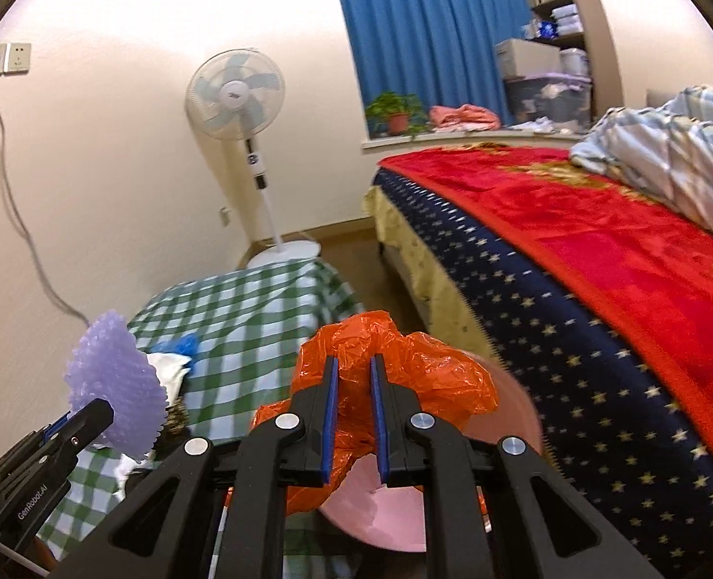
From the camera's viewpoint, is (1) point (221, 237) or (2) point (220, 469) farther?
(1) point (221, 237)

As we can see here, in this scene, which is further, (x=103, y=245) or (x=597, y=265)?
(x=103, y=245)

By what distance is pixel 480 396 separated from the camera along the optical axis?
0.375 feet

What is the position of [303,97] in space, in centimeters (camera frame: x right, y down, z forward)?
(-26.9, -98.7, 128.4)

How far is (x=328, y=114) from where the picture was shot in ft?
4.437

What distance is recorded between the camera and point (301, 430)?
7.3 cm

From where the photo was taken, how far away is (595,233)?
0.256m

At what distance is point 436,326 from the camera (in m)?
0.502

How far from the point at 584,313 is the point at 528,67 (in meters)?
2.349

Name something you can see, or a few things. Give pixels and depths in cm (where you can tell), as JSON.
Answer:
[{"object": "pink bin", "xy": [388, 508], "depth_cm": 21.2}, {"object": "crumpled orange plastic bag", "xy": [393, 363]}]

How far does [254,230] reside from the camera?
1.604m

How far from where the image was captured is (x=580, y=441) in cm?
16.9

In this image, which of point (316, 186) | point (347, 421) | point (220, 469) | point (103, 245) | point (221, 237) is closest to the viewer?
point (220, 469)

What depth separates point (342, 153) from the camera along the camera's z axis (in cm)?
146.7

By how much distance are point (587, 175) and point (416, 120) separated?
1.403 m

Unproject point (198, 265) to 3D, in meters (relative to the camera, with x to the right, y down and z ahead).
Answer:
(-0.586, -0.092, 0.994)

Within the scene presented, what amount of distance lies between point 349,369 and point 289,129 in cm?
154.9

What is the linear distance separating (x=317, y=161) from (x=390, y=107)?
576 mm
